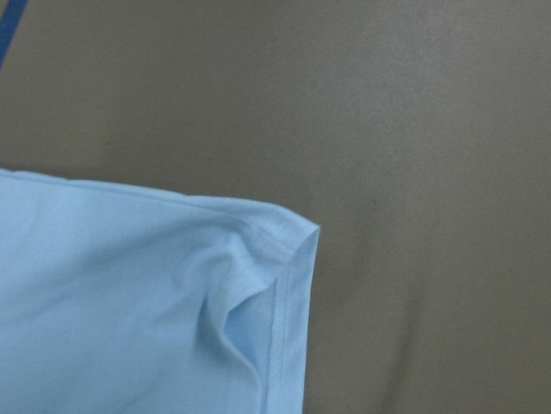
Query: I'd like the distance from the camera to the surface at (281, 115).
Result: ~225mm
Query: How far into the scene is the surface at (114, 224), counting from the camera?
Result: ~208mm
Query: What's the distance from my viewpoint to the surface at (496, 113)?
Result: ~237mm
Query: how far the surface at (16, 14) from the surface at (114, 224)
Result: ~130mm
